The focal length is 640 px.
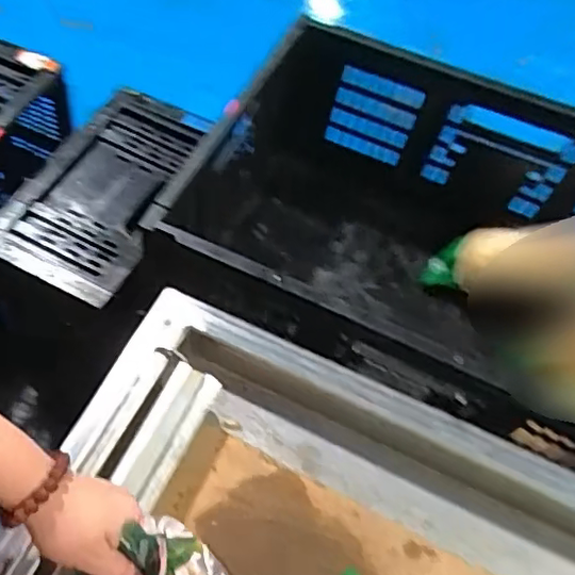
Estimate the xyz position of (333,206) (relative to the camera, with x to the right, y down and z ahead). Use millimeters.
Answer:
(62, -126, 1059)

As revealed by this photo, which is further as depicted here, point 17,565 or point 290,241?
point 290,241

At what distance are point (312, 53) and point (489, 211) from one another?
32.2 centimetres

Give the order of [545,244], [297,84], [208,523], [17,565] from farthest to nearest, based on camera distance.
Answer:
[297,84], [545,244], [208,523], [17,565]

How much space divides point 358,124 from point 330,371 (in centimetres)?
44.2

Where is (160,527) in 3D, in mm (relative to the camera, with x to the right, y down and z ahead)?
(-94, 177, 448)

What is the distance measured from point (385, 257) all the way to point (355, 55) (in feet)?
0.89

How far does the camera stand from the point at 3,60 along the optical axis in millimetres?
1158

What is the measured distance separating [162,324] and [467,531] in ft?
1.10

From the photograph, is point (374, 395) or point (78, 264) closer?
point (374, 395)

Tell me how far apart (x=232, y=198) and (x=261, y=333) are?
345mm

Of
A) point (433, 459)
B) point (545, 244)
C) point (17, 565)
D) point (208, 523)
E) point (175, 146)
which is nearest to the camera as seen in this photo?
point (17, 565)

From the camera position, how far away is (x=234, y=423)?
0.61 meters

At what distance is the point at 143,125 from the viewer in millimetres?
1086

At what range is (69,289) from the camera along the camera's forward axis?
2.816 feet

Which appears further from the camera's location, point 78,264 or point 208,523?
point 78,264

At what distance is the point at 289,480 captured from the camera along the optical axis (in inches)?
23.29

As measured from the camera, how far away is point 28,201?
0.95 metres

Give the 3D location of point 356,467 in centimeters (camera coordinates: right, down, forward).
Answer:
(6.0, 17.2, 61.5)

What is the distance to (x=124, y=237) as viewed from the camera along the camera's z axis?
935 mm

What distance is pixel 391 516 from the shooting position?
0.59 metres

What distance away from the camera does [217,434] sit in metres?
0.60

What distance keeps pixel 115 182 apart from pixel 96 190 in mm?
33
